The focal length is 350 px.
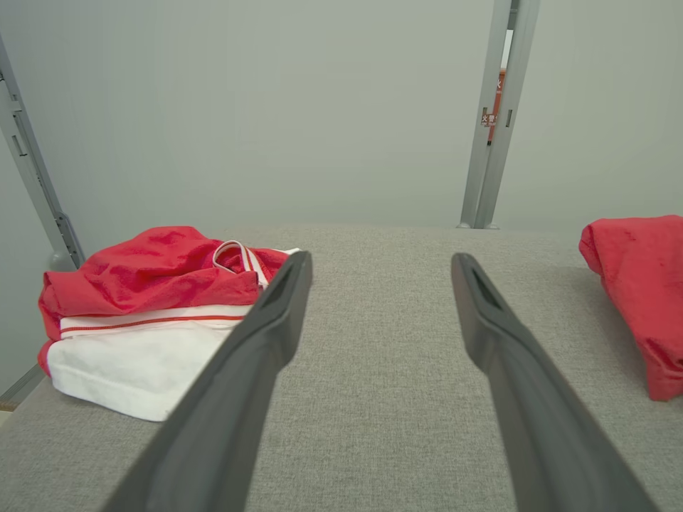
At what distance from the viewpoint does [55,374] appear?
26.5 centimetres

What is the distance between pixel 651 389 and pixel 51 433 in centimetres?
42.7

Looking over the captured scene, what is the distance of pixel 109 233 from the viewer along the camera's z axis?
88.9cm

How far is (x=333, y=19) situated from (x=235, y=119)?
27.5cm

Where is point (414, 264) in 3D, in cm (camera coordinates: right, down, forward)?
(8.4, 0.9, 39.5)

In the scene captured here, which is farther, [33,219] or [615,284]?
[33,219]

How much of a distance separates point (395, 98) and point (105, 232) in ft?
2.511

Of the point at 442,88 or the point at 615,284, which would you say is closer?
the point at 615,284

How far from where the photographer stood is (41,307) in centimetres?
30.8

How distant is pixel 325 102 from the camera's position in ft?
2.257

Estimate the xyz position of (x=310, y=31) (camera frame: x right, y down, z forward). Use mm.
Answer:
(-58, -416, 628)

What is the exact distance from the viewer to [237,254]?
34.5 cm

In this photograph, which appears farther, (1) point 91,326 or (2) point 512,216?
(2) point 512,216

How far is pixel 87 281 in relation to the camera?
1.022ft

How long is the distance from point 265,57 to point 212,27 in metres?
0.106

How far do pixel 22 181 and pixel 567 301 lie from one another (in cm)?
82.9

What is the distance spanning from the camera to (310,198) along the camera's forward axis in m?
0.796

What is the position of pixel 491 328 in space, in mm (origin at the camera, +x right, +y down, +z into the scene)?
(33, 16, 74)

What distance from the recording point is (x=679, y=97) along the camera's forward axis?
60.9 centimetres

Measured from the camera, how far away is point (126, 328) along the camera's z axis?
0.995 feet

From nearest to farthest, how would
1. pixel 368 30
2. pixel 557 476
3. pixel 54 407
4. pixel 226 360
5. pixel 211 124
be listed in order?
pixel 557 476, pixel 226 360, pixel 54 407, pixel 368 30, pixel 211 124

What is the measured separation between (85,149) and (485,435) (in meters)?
0.932

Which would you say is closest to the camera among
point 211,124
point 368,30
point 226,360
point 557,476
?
point 557,476
